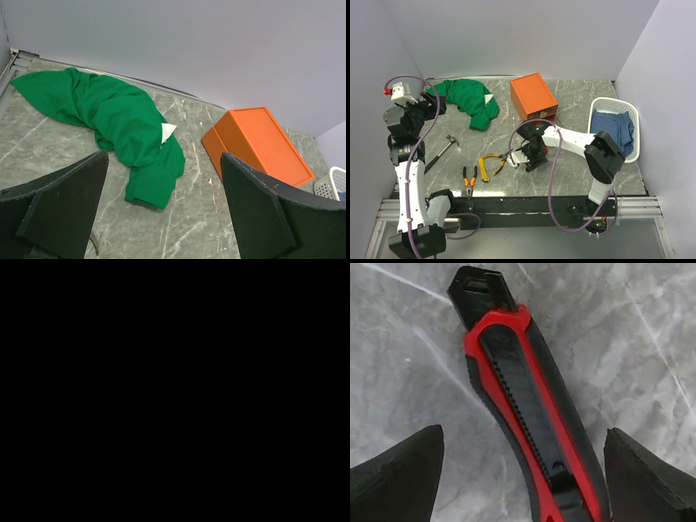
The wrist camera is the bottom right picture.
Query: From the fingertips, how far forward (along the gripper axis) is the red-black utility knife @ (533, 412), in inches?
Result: 0.5 in
